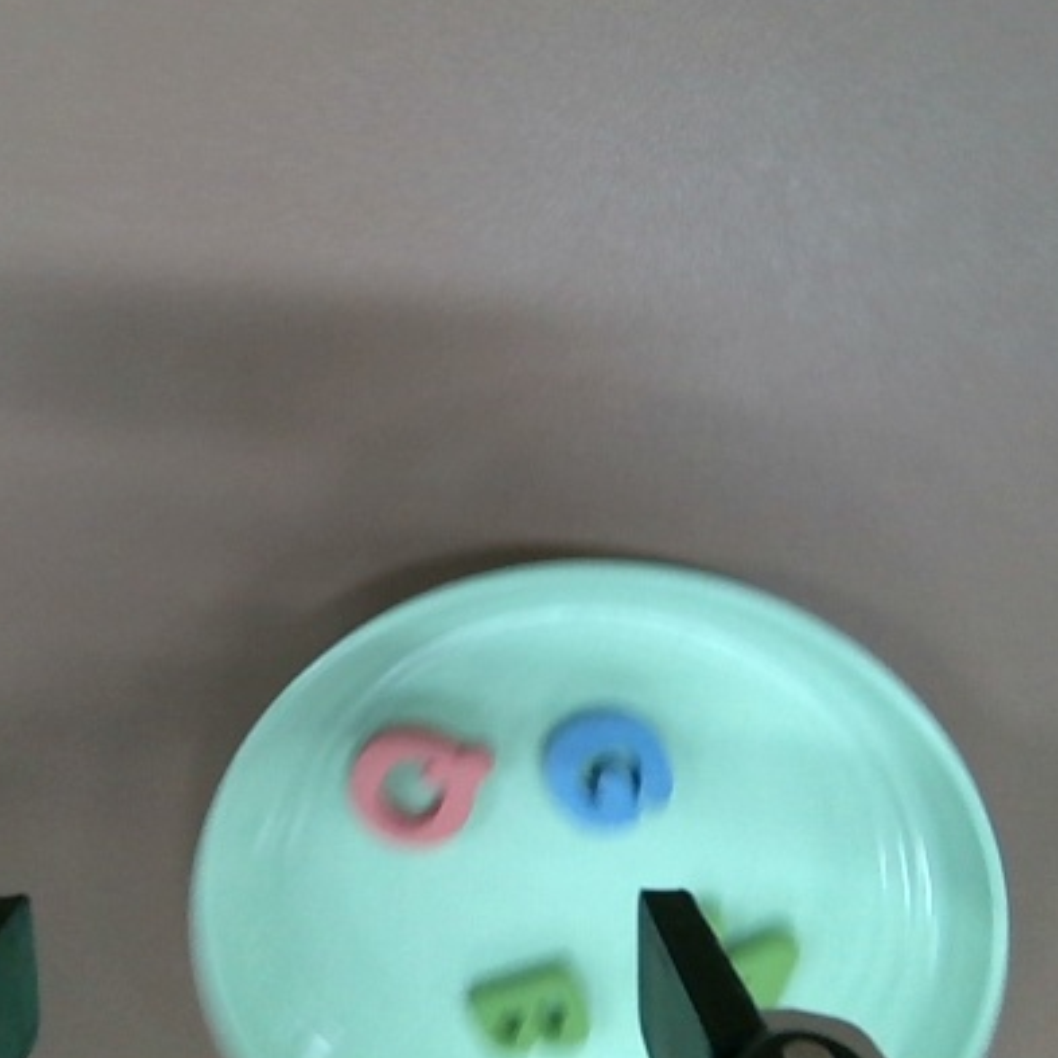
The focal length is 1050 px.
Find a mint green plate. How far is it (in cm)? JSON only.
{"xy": [825, 822], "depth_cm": 26.5}
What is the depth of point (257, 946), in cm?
27.7
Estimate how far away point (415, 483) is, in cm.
26.1
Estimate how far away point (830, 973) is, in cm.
27.2
